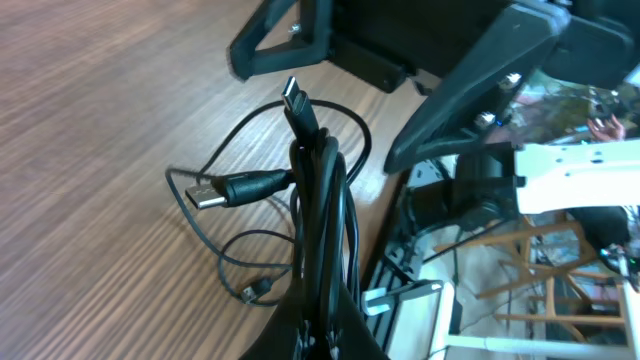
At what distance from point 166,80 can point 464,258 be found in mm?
2228

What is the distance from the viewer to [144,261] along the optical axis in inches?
10.21

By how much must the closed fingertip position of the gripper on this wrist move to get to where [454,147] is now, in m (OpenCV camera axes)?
(0.062, -0.049, 0.054)

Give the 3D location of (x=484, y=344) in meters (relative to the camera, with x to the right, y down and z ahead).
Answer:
(0.787, 0.787, 1.545)

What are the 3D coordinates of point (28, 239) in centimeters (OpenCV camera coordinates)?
(-20.1, 4.0, 22.1)

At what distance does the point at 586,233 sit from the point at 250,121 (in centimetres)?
169.4

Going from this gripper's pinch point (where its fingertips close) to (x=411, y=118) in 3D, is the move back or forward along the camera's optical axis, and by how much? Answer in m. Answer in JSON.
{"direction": "forward", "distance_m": 0.023}

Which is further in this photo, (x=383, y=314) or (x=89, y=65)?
(x=383, y=314)

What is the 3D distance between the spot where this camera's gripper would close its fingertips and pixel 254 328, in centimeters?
23.6

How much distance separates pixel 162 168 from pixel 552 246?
2.98m

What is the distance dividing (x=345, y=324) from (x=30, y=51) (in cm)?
32.5

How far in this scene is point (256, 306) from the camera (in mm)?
306

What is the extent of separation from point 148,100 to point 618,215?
5.994 ft

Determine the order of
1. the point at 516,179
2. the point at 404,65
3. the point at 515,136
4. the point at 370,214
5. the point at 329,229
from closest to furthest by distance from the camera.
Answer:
the point at 329,229 < the point at 404,65 < the point at 516,179 < the point at 370,214 < the point at 515,136

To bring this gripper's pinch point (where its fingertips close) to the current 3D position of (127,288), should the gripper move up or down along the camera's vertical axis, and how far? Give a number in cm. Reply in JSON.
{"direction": "down", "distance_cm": 4.9}

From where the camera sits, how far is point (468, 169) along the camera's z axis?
1.218 ft

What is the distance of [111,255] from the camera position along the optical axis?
0.25 m

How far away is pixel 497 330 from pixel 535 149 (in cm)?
227.5

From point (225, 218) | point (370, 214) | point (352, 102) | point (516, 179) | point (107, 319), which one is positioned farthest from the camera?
point (352, 102)

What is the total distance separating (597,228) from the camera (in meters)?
1.41

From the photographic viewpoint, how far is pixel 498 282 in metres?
2.32

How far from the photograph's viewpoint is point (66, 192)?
9.47 inches

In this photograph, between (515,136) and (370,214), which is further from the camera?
(515,136)

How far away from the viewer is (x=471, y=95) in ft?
0.39

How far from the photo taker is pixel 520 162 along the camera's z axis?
0.34m

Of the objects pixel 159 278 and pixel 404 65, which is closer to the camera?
pixel 404 65

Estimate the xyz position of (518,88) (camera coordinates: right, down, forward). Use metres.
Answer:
(0.084, -0.039, 0.136)
